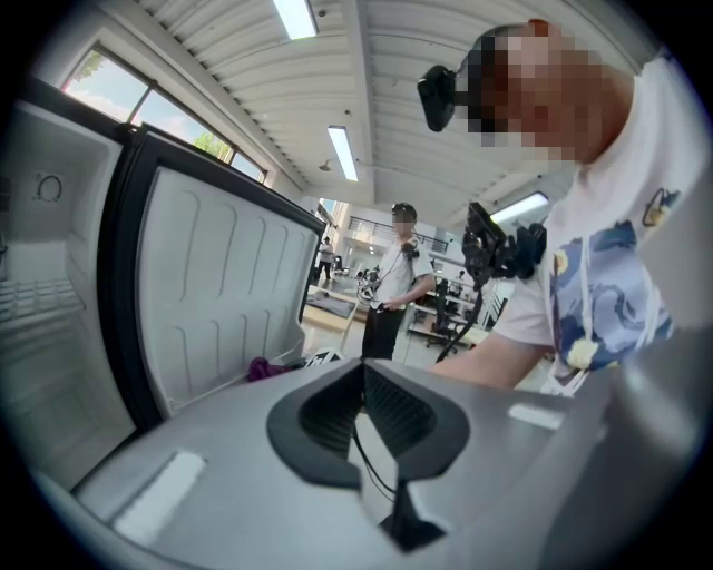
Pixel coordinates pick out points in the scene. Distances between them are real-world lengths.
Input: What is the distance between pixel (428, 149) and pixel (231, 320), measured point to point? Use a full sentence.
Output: Between pixel (428, 149) and pixel (231, 320), the distance is 2.49 m.
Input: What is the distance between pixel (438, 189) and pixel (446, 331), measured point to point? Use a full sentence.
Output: Between pixel (438, 189) and pixel (446, 331), the distance is 2.43 m.
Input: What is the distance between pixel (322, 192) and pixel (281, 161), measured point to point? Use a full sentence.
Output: Between pixel (322, 192) and pixel (281, 161), the distance is 1.10 m.
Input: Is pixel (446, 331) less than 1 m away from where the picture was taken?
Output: No
